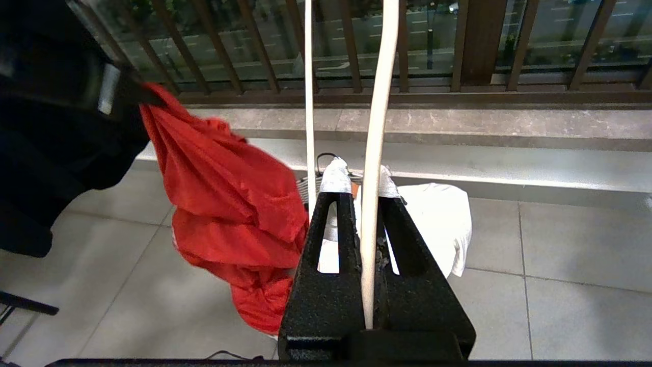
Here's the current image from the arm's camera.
(1) Depth to the surface at 223,347, please. [millimetres] Return JSON.
Solution: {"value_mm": 875}
(2) In this picture, how far from the camera is the surface at 571,195 in millimetres? Return JSON.
Solution: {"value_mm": 851}
(3) Can you tell if the surface at 280,140 is more than 500 mm away from the camera? Return JSON.
Solution: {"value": true}
(4) I want to know how far the surface at 322,26 is from the camera. [millimetres] Return JSON.
Solution: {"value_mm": 834}
(5) How far does the surface at 636,281 lie from the point of view of this shot in millimetres? Return JSON.
Solution: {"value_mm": 736}
